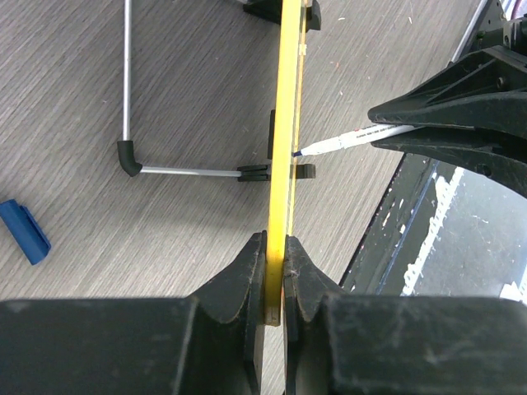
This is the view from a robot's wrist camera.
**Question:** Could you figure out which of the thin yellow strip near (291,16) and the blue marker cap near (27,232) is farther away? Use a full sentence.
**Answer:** Given the thin yellow strip near (291,16) and the blue marker cap near (27,232), the farther one from the lens is the blue marker cap.

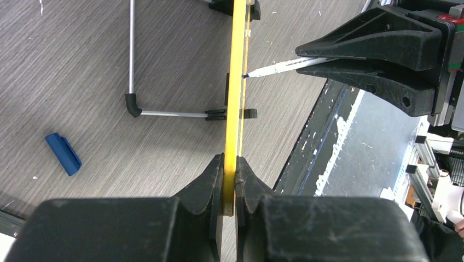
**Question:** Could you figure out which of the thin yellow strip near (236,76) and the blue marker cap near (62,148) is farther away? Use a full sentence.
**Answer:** Given the thin yellow strip near (236,76) and the blue marker cap near (62,148), the farther one from the lens is the blue marker cap.

